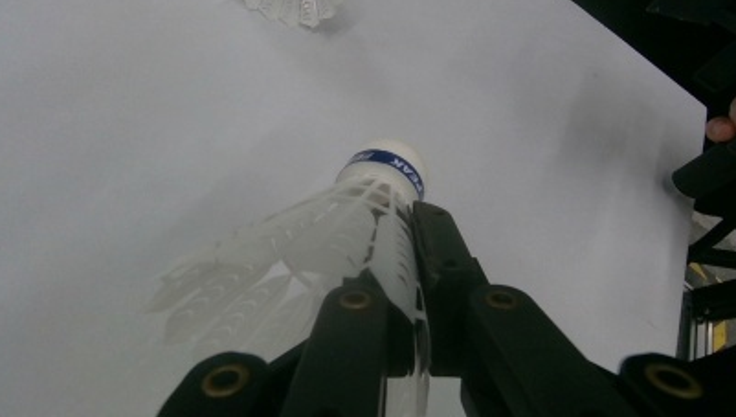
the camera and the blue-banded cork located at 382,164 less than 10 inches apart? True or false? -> True.
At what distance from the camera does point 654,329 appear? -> 8.9 inches.
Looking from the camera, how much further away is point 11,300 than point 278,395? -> 2.6 inches.
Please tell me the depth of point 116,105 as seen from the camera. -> 6.7 inches.
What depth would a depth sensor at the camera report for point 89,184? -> 6.0 inches.
